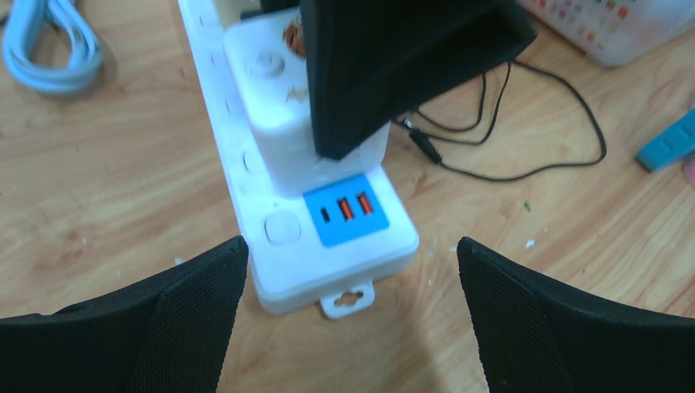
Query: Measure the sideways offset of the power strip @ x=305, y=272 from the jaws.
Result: 2.0 centimetres left
